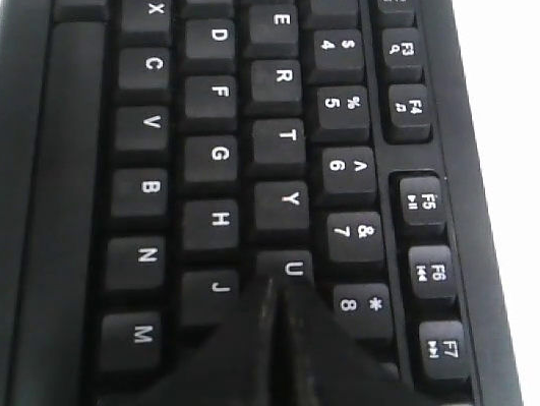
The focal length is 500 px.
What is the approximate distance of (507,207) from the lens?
16.1 cm

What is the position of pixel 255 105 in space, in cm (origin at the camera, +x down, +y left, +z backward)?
(-2.8, 0.4, -14.3)

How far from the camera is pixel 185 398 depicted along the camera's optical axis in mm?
65

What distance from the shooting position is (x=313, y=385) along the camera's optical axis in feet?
0.23

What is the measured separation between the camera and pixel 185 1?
0.15 metres

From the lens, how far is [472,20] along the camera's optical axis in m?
0.18

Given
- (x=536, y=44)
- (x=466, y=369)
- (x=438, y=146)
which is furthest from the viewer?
(x=536, y=44)

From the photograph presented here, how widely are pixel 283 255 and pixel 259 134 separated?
0.04 metres

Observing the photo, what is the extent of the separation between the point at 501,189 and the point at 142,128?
11.4cm

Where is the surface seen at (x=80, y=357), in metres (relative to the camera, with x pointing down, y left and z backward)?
(0.037, 0.045, -0.122)

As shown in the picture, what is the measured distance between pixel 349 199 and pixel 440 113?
0.04m

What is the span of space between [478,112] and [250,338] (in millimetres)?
125

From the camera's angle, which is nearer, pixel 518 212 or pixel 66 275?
pixel 66 275

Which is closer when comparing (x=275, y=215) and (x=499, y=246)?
(x=275, y=215)

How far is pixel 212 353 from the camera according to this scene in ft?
0.26

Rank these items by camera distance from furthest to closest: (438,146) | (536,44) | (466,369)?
(536,44) > (438,146) > (466,369)

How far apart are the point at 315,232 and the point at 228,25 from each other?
0.222 ft

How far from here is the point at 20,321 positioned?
4.96 inches

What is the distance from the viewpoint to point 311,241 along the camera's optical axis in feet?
0.44

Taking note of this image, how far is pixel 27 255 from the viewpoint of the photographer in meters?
0.13

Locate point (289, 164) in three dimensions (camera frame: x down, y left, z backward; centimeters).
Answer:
(-1.1, -0.5, -13.7)

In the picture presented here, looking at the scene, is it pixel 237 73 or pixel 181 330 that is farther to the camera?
pixel 237 73

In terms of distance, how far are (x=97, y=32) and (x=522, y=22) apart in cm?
14.7
